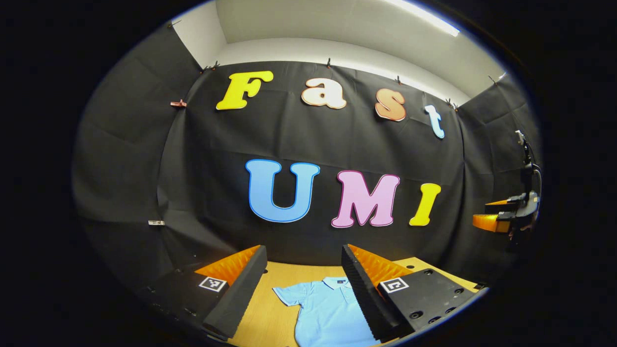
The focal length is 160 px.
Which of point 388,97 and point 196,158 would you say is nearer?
point 196,158

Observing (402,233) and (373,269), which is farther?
(402,233)

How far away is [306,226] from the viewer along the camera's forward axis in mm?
722

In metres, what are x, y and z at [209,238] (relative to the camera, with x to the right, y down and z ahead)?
(-0.533, 0.393, 0.671)

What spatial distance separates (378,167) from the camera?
0.743 m

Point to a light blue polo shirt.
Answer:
[326,311]

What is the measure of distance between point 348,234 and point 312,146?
1.711ft

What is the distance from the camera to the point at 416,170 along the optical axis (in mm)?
751

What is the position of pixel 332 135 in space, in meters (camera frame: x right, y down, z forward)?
(0.112, -0.206, 0.732)

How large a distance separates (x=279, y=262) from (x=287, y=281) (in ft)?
0.624

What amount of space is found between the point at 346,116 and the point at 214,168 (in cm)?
70.9

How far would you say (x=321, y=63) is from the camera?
79.2 centimetres

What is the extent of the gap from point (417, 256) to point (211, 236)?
135.1 cm

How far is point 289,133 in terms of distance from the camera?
706 millimetres

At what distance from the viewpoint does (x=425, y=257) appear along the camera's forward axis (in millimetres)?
801

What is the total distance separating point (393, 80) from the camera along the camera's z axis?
808 millimetres

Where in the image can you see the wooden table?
(267, 321)

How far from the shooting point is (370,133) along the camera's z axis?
750 millimetres
